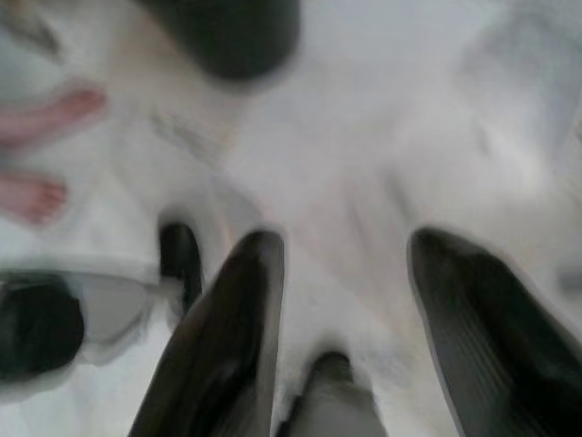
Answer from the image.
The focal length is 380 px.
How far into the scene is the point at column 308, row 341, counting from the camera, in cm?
Roughly 63.6 cm.
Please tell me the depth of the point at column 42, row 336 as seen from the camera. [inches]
Maybe 11.8 in.
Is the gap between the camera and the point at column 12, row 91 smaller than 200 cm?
Yes
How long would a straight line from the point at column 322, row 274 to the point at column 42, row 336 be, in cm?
I'd say 42.5 cm.
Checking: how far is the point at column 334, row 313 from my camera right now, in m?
I'd estimate 0.635 m.
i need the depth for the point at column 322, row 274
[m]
Maybe 0.646 m.
